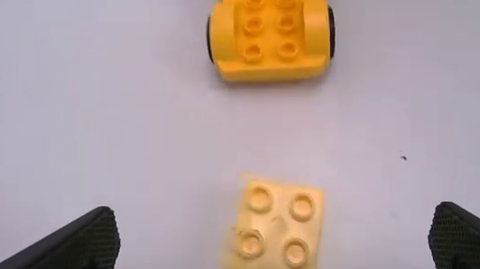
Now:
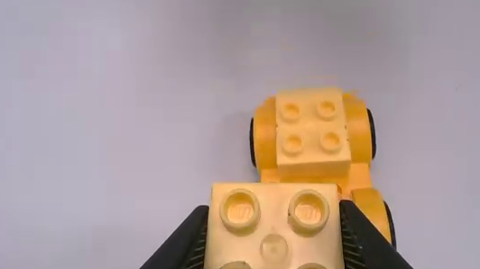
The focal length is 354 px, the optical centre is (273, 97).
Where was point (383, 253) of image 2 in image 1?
on the gripper
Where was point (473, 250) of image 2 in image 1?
[407, 58]
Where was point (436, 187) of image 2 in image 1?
[381, 15]
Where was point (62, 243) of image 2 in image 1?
[41, 60]
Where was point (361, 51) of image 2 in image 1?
out of view
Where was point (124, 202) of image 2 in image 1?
[98, 29]
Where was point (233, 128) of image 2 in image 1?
out of view
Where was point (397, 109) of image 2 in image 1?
out of view
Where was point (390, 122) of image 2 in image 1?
out of view
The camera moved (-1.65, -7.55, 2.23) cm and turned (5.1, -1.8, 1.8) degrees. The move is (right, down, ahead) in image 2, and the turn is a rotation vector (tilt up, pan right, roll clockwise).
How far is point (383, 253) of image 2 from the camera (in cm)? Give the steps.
Same point in image 1: it moves with the camera, so can't triangulate
Depth ≈ 6.5 cm
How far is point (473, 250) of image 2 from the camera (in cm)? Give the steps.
Same point in image 1: (407, 58)
Lens distortion: small
Without the rotation = (407, 58) rotated by (-5.1, 1.8, -1.8) degrees = (418, 85)
Shift in y = 85 - 250 = -165 px
Pixels from centre = 85 - 97 = -12 px
Depth = (focal length * move down - pixels from centre * move ahead) / shift = (354 * (-7.55) - (-12) * 2.23) / (-165) = (-2672.7 - (-26.76)) / (-165) = -2645.94 / (-165) = 16.0 cm
